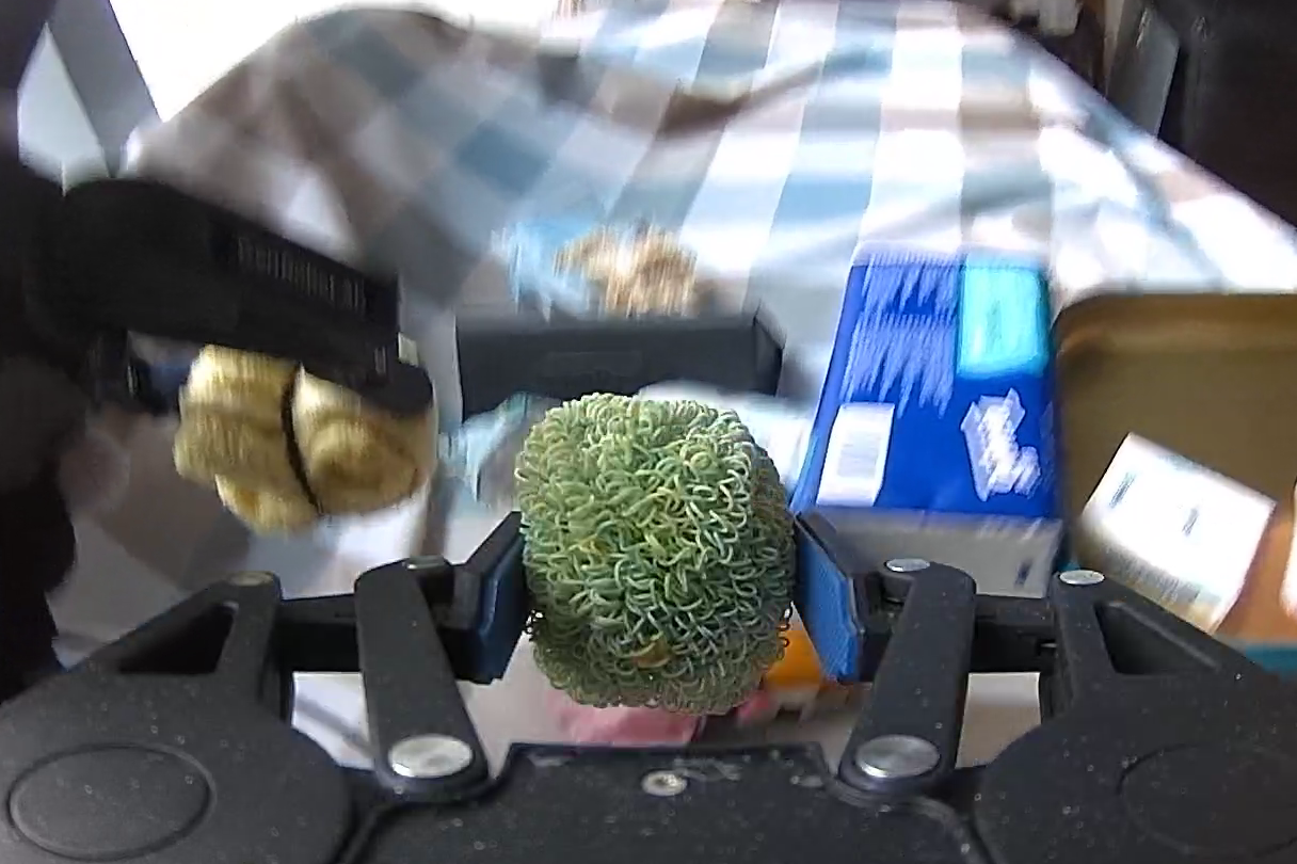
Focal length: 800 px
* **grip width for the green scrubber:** 0.040 meters
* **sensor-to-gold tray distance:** 0.323 meters
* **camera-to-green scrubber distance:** 0.107 meters
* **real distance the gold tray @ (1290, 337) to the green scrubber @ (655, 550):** 0.392 meters
